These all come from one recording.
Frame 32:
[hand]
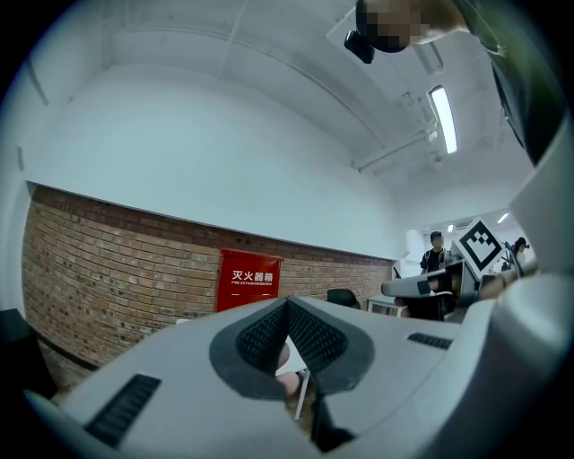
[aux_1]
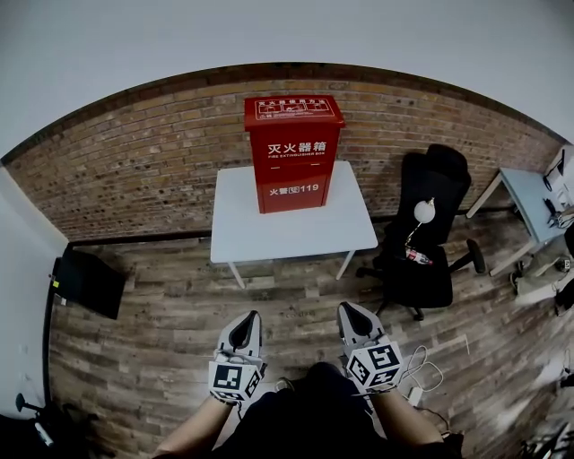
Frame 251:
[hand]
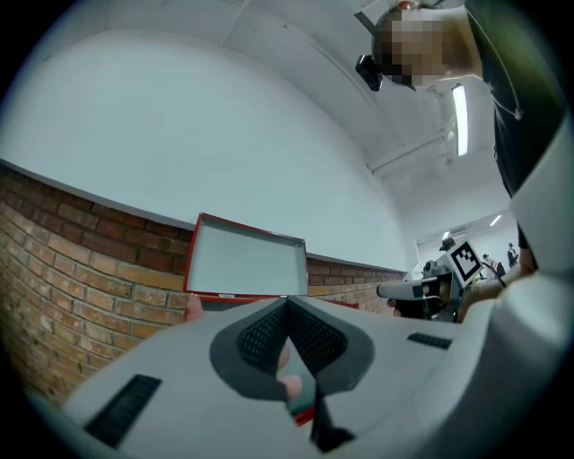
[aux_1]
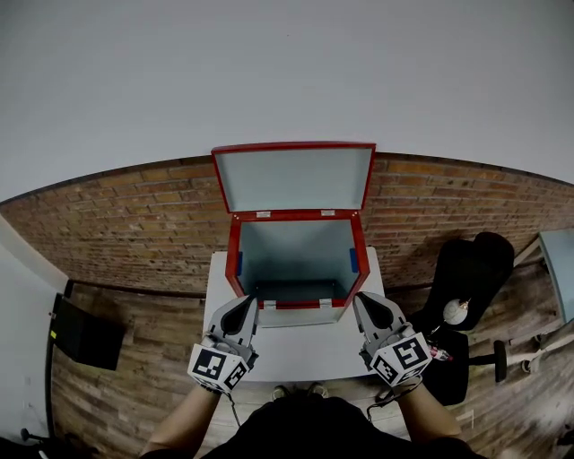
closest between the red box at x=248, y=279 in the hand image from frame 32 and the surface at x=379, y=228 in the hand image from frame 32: red box at x=248, y=279 in the hand image from frame 32
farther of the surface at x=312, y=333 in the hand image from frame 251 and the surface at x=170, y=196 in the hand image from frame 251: surface at x=170, y=196 in the hand image from frame 251
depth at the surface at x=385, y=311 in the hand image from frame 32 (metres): 2.084
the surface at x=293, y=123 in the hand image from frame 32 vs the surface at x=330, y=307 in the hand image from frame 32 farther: surface at x=293, y=123 in the hand image from frame 32
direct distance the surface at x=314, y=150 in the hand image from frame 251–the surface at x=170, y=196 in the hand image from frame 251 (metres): 0.816
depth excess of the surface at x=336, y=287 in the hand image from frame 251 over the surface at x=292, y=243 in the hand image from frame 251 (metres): 0.291
